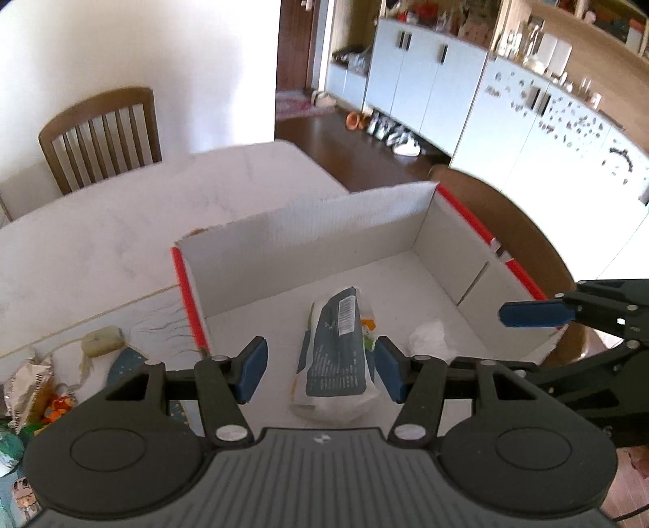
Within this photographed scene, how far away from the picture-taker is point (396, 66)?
6.074ft

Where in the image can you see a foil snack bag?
(29, 382)

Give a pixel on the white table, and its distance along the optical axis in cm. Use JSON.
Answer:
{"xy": [121, 219], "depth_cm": 37.9}

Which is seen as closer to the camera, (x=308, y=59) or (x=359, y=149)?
(x=359, y=149)

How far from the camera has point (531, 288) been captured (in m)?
0.234

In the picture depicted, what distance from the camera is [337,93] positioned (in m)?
2.560

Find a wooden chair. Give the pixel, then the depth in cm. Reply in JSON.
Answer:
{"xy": [101, 135], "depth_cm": 80.8}

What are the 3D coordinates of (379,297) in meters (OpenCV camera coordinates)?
(0.066, 0.031, 0.340)

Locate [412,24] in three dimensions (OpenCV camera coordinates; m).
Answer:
(0.640, -1.727, 1.545)

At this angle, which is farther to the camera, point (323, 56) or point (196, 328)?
point (323, 56)

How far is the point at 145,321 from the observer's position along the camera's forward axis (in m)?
0.289

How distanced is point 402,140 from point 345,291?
2171mm

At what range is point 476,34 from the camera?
1.339 meters

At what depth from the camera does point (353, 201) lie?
27.9 centimetres

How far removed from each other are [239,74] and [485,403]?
1.294 meters

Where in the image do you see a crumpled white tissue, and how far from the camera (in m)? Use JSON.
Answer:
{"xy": [430, 336], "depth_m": 0.286}

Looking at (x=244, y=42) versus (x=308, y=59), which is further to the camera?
(x=308, y=59)

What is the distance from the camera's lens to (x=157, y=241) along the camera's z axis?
1.184ft

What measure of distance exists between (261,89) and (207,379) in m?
1.313

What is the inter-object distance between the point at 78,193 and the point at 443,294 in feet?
2.035

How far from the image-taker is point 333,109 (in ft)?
8.432
